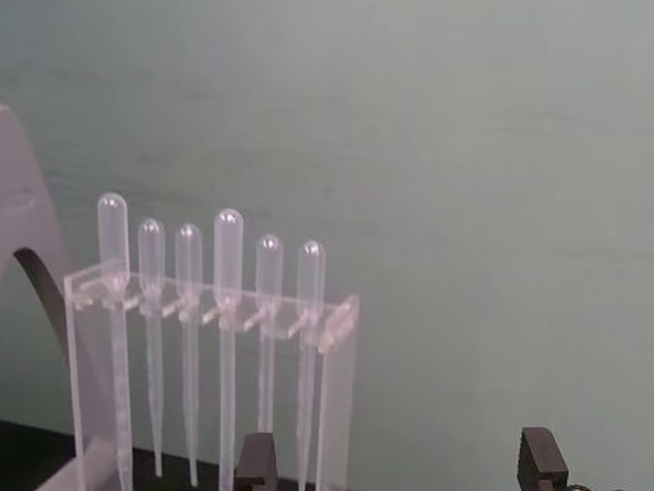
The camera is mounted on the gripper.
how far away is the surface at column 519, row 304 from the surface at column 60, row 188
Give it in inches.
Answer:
Around 23.4 inches, point to point.
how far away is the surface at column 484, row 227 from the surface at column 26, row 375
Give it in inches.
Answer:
Around 27.2 inches, point to point.
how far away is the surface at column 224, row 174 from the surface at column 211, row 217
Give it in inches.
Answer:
Around 2.2 inches, point to point.
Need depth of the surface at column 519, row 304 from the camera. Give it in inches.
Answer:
It's roughly 26.7 inches from the lens.
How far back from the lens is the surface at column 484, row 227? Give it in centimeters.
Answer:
66.7 centimeters from the camera.
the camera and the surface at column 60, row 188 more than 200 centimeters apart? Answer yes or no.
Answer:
No.
